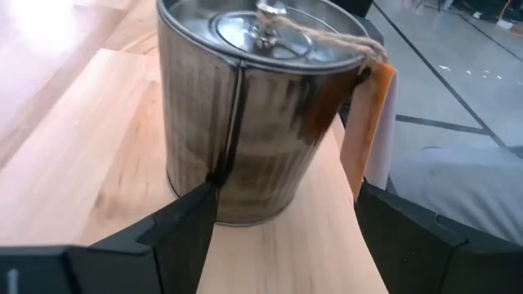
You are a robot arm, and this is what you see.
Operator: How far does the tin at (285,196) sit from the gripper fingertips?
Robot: about 0.026 m
